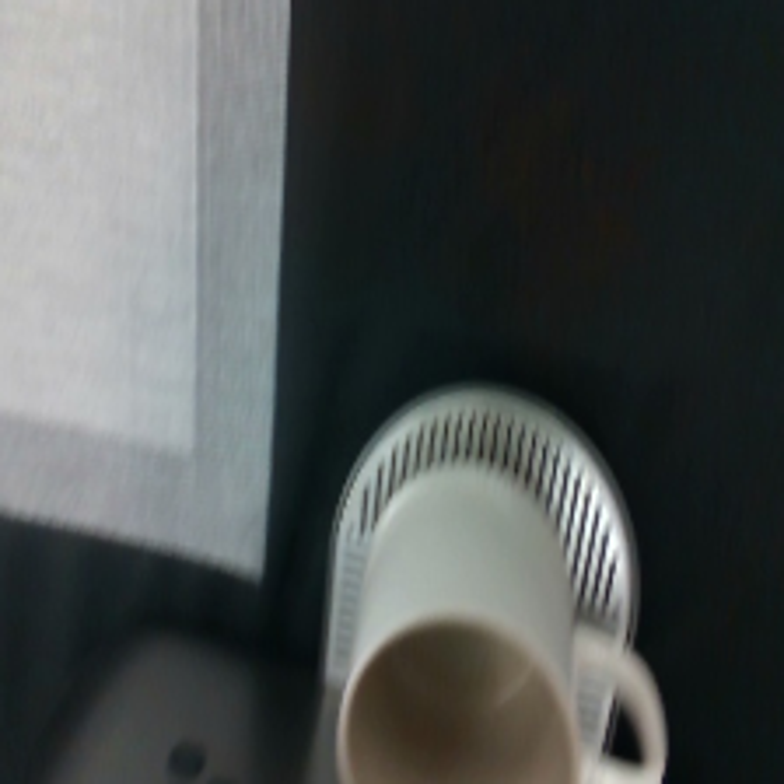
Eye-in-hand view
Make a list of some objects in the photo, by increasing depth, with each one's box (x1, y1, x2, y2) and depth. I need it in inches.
1. white cloth: [0, 0, 287, 578], 16.0 in
2. white mug: [336, 469, 665, 784], 16.7 in

